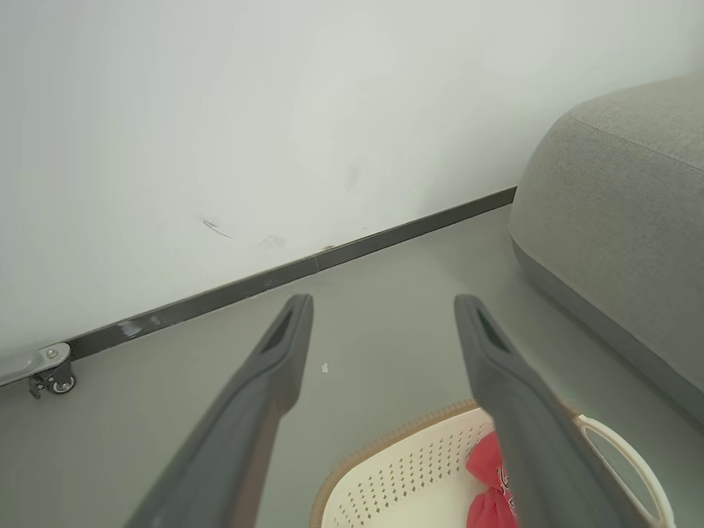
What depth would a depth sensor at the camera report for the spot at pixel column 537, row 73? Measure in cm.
From where the picture was taken, the spot at pixel column 537, row 73 is about 71cm away.
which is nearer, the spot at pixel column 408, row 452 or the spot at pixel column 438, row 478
For the spot at pixel column 408, row 452 versus the spot at pixel column 438, row 478, closer to the camera is the spot at pixel column 408, row 452.
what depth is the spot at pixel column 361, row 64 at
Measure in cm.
The camera sees the spot at pixel column 361, row 64 at a depth of 58cm.
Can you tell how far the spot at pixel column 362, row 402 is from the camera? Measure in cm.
The distance between the lens and the spot at pixel column 362, row 402 is 56cm.
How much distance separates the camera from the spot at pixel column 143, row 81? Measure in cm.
In camera coordinates, the spot at pixel column 143, row 81 has a depth of 49cm.
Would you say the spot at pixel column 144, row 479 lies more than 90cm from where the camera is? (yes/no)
No.
